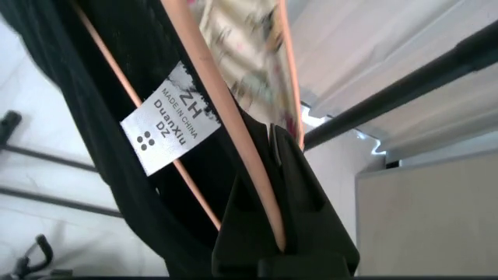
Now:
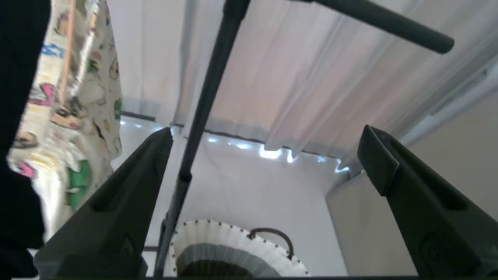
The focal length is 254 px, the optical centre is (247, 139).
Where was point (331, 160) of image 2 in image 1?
[370, 140]
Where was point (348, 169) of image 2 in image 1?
[386, 154]
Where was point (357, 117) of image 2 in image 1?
[416, 107]
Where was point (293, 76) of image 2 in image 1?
[370, 46]
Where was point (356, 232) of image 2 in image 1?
[378, 220]
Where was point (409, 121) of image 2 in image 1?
[478, 126]
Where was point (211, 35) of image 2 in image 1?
out of view
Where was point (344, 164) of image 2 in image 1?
[383, 148]
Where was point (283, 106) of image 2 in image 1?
[344, 76]
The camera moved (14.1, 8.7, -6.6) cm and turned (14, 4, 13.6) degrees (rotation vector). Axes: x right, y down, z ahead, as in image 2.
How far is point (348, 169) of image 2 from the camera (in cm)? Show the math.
In image 1: (386, 154)
Lens distortion: small
With the camera's turn undone = (386, 154) rotated by (-14, -4, -13.6) degrees = (374, 185)
Disparity in x = 374 − 348 = 26 px
Pixels from centre = 374 − 247 = 127 px
Depth = (focal length × move right − pixels from centre × move ahead) / disparity = (254 × 14.1 − 127 × (-6.6)) / 26 = (3581.4 − (-838.2)) / 26 = 4419.6 / 26 = 170.0 cm
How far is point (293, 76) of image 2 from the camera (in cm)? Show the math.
In image 1: (370, 46)
Lens distortion: small
With the camera's turn undone = (370, 46) rotated by (-14, -4, -13.6) degrees = (326, 91)
Disparity in x = 326 − 293 = 33 px
Pixels from centre = 326 − 247 = 79 px
Depth = (focal length × move right − pixels from centre × move ahead) / disparity = (254 × 14.1 − 79 × (-6.6)) / 33 = (3581.4 − (-521.4)) / 33 = 4102.8 / 33 = 124.3 cm
